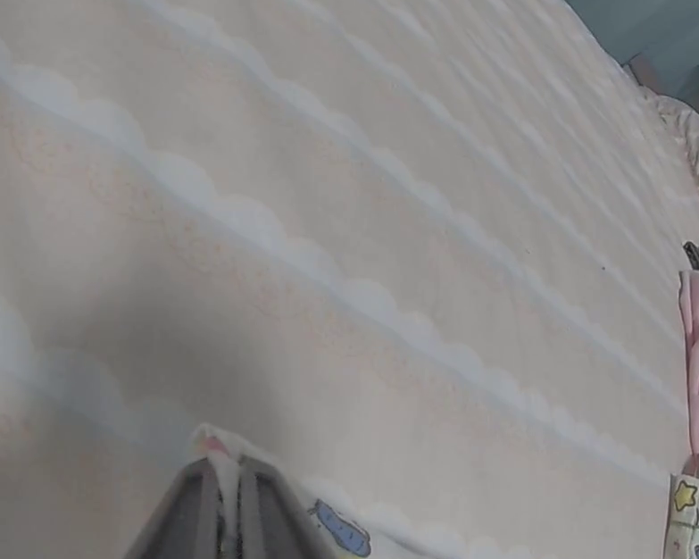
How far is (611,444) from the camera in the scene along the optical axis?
0.284 m

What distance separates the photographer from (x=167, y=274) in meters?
0.132

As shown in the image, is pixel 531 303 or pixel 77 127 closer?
pixel 77 127

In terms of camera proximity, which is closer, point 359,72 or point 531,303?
point 359,72

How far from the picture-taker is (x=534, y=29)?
549mm

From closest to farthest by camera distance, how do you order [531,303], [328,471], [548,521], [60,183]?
[60,183] → [328,471] → [548,521] → [531,303]

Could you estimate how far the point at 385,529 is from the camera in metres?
0.154

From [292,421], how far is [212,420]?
0.090 feet

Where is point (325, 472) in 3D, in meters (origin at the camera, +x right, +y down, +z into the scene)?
(-0.006, 0.062, 0.146)

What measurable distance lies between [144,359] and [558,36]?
2.460 ft

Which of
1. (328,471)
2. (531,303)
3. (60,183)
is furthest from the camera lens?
(531,303)

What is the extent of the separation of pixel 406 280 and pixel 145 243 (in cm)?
11.3

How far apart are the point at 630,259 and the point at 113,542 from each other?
0.472 metres

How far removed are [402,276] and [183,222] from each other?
0.322 feet

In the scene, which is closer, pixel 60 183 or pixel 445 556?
pixel 60 183

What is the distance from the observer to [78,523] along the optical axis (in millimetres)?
95

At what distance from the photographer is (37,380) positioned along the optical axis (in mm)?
98

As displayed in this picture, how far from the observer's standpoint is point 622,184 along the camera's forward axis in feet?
1.680

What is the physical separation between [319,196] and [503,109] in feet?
0.782

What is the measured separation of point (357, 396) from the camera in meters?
0.165

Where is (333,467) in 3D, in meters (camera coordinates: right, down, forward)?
(-0.003, 0.061, 0.149)

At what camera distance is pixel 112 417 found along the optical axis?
0.357 ft

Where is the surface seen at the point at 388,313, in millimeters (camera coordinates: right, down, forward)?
(16, 14, 189)
